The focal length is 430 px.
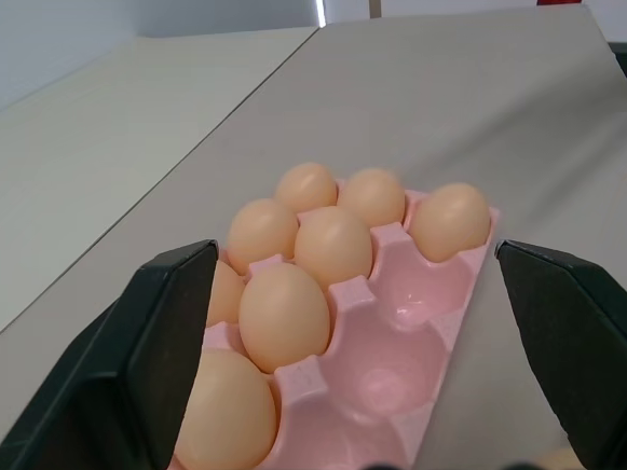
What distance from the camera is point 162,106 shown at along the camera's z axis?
505 mm

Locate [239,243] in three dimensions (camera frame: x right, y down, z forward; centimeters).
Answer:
(-3.8, 0.4, 21.7)

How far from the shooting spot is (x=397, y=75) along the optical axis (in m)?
0.461

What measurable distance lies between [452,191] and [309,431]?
137 millimetres

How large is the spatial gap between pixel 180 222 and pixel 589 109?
338 mm

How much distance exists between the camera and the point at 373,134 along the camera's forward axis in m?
0.365

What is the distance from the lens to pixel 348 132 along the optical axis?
376 millimetres

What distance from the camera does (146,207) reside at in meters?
0.331

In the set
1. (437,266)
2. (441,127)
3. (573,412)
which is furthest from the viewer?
(441,127)

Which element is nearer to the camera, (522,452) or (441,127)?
(522,452)

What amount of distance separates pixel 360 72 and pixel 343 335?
39.0 cm

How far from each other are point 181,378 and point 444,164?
27.7 cm

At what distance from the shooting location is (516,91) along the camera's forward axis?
388 mm

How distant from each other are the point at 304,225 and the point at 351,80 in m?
0.319

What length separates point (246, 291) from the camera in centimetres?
17.5

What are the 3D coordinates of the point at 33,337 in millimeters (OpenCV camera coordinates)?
(-160, 59, 241)

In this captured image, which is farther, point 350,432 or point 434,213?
point 434,213

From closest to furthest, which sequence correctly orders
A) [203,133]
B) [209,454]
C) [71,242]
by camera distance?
[209,454]
[71,242]
[203,133]

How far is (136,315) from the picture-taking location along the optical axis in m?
0.066

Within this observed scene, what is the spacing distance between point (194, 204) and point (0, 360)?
0.154 meters

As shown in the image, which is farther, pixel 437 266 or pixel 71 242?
pixel 71 242

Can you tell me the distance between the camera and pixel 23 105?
0.615 m

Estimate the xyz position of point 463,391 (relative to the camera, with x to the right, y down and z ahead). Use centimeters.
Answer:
(6.4, 6.7, 17.9)
